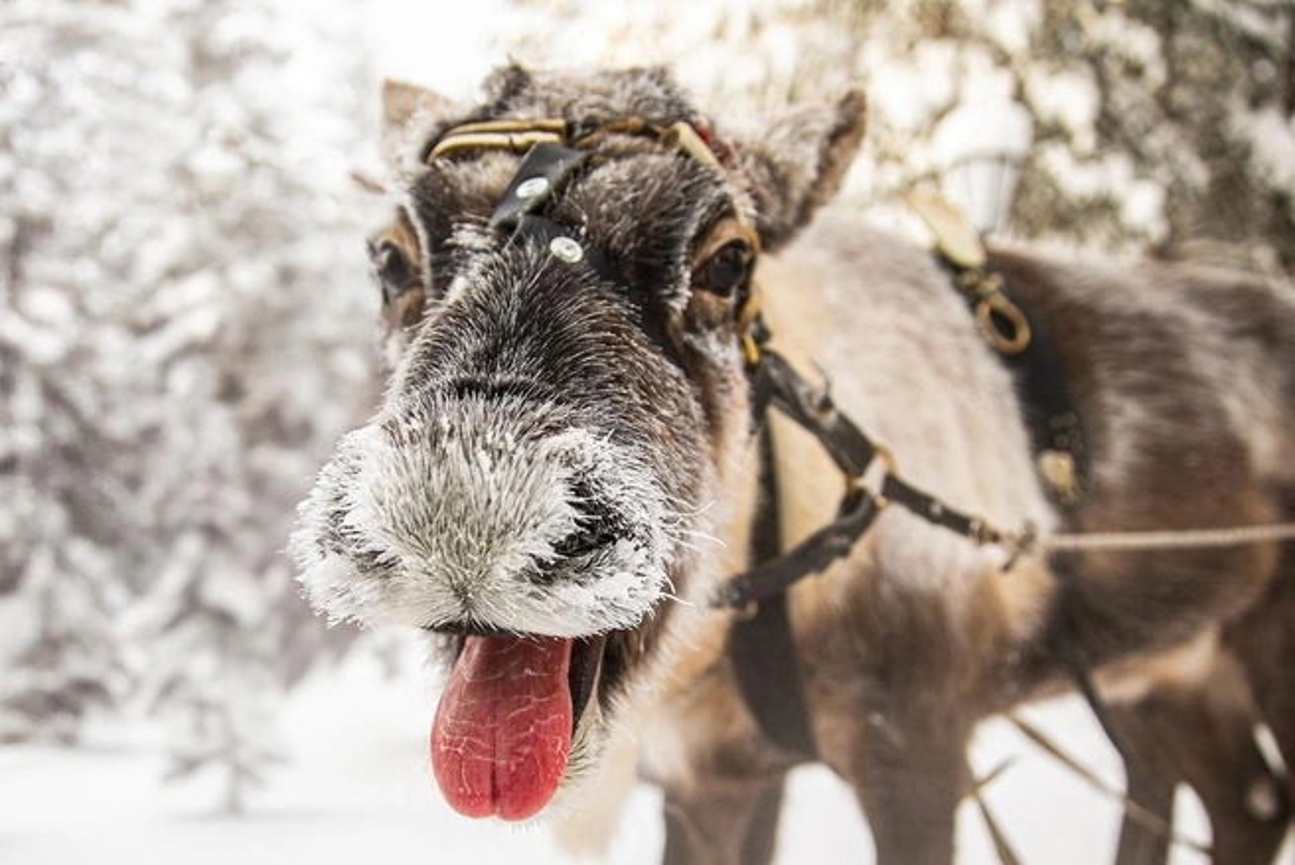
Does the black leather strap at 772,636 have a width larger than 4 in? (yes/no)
no
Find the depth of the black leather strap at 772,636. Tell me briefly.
About 41.1 in.
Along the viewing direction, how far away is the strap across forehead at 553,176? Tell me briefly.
Around 34.7 in.
